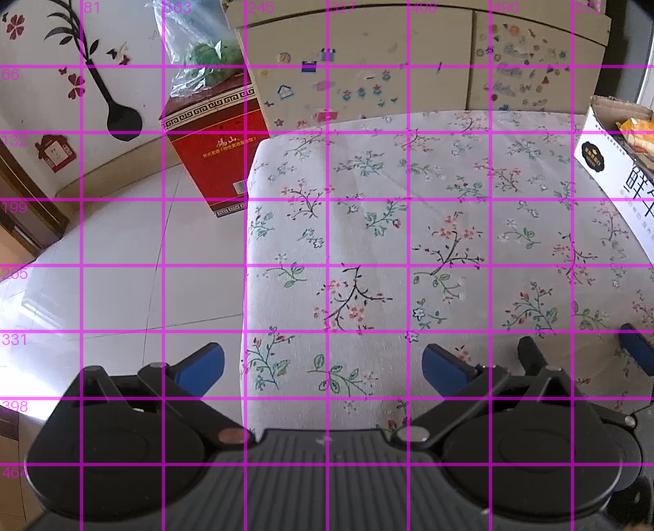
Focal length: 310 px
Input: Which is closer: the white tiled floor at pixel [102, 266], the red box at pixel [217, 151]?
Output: the red box
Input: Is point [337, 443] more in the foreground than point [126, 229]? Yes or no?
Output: yes
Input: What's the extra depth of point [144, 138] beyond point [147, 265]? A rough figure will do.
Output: 4 inches
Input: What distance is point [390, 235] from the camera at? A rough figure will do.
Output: 9 inches
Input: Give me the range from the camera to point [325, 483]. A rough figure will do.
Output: 2 inches
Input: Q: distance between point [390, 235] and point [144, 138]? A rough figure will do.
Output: 36 inches
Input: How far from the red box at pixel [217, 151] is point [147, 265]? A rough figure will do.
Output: 13 inches
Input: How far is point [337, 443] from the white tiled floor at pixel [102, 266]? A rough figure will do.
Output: 36 inches
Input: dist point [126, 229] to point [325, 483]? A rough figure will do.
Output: 37 inches
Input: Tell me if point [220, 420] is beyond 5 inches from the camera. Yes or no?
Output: no
